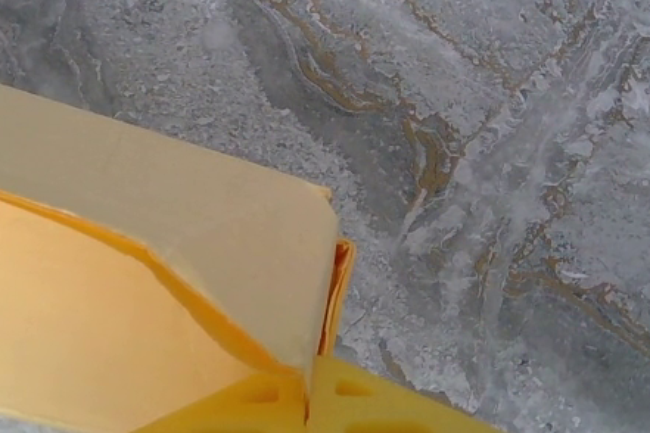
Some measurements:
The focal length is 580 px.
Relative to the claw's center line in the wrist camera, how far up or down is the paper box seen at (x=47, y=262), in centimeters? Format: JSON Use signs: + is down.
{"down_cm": -2.4}
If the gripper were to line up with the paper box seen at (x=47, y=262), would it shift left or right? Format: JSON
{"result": "left"}
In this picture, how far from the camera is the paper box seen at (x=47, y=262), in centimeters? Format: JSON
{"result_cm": 8.5}
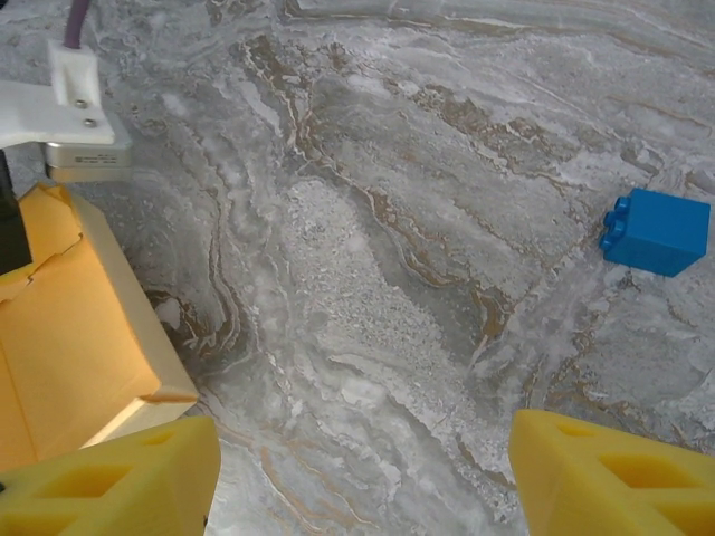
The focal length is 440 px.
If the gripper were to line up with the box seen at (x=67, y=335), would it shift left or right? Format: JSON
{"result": "left"}
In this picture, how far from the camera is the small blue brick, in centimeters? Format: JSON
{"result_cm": 22.7}
